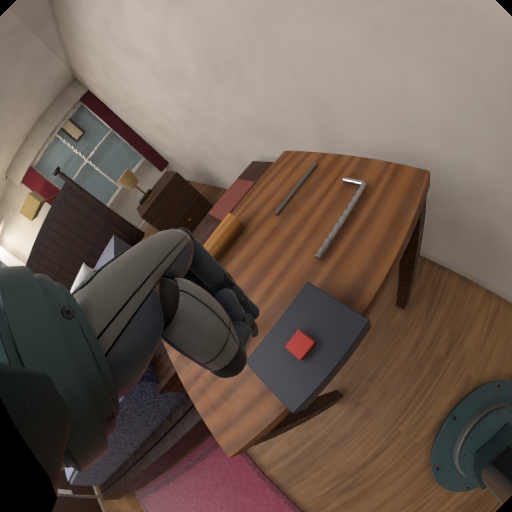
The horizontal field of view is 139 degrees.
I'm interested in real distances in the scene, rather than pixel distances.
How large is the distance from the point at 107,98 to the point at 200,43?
7.634 ft

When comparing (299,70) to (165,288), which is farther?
(299,70)

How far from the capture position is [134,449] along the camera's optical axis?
0.80 meters

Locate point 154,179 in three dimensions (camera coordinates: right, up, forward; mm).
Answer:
(-1751, 1320, 3198)

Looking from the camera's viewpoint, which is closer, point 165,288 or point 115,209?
point 165,288

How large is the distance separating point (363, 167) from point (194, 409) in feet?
3.81

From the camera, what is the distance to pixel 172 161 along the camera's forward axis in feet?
9.08

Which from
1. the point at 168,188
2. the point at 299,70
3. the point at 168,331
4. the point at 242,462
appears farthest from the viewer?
the point at 168,188

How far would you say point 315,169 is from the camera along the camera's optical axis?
44.1 centimetres

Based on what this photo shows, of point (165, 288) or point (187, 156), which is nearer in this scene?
point (165, 288)

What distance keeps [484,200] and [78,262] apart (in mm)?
3275

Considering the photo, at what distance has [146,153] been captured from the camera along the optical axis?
2701 millimetres

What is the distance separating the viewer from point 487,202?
1.150ft

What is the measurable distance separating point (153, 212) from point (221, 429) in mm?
2004

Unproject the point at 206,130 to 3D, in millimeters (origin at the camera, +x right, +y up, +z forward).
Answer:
(-345, 874, 1268)

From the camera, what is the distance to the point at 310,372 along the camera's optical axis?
0.692 ft

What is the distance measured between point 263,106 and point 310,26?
1.515ft

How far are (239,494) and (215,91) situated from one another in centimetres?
218.6

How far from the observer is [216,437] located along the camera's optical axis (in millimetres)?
256

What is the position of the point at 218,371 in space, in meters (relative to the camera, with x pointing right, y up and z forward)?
(-0.018, -0.057, 0.092)

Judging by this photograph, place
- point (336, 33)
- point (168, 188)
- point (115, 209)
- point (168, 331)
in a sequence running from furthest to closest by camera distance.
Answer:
point (115, 209) > point (168, 188) > point (336, 33) > point (168, 331)

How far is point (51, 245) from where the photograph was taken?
1.64 metres

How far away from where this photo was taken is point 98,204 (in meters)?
1.86
